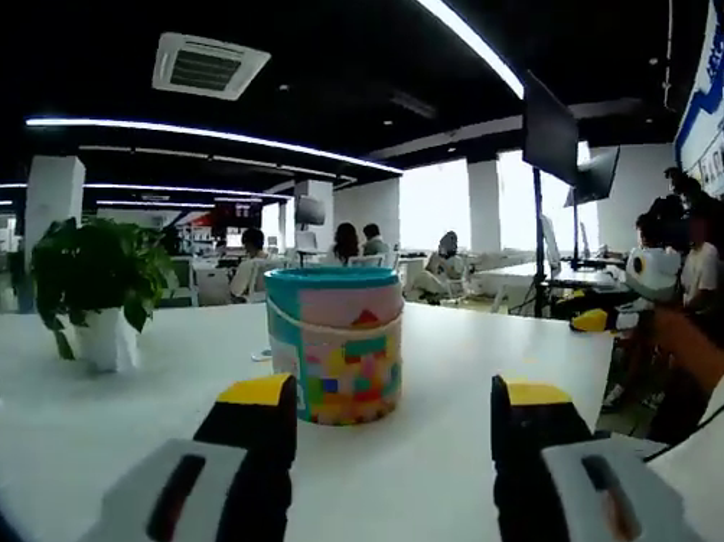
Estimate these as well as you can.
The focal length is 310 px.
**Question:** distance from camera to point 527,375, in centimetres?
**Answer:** 46.4 centimetres

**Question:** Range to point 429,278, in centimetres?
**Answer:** 333.0 centimetres

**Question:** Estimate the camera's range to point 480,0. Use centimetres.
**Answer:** 145.6 centimetres

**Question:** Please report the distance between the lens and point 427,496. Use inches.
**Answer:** 9.0 inches

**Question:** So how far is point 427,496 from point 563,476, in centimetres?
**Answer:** 25.4 centimetres

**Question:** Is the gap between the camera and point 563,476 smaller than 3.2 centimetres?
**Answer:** no

